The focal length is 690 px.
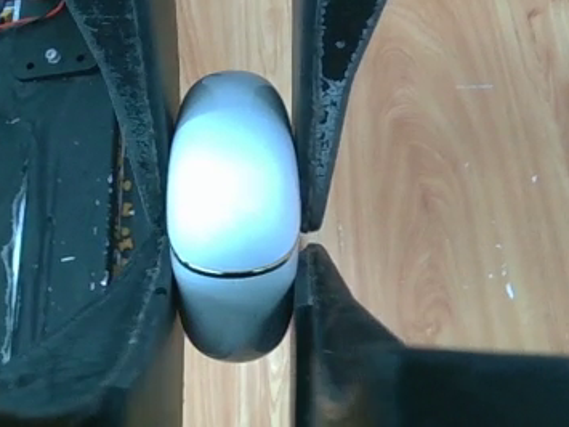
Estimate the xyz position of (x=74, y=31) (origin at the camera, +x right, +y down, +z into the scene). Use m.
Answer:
(-0.157, -0.136, 0.502)

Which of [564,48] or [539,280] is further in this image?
[564,48]

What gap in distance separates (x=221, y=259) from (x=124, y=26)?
0.039 m

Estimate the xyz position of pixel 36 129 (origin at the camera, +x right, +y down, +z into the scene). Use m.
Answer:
(-0.179, -0.061, 0.487)

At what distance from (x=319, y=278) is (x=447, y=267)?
30.4 cm

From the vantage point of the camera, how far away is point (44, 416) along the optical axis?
0.053 m

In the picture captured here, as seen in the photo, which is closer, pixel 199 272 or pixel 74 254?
pixel 199 272

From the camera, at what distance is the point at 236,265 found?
0.106 metres

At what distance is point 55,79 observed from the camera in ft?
1.632

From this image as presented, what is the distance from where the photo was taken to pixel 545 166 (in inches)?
16.39

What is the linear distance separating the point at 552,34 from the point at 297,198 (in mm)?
389

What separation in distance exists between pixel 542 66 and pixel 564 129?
4.5 centimetres

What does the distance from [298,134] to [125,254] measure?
0.350 m

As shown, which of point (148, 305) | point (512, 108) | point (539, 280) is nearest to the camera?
point (148, 305)

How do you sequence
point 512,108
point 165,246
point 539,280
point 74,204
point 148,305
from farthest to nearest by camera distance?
point 74,204
point 512,108
point 539,280
point 165,246
point 148,305

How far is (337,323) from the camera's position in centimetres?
9.7

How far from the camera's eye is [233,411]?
40.5 cm

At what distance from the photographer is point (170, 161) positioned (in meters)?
0.124

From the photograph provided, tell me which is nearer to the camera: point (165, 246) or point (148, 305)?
point (148, 305)

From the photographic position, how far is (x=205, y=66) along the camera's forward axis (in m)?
0.482

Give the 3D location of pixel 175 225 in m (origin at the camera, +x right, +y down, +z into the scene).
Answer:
(-0.017, 0.002, 0.109)

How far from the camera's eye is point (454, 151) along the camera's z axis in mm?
430

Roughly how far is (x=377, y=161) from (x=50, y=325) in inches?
9.19
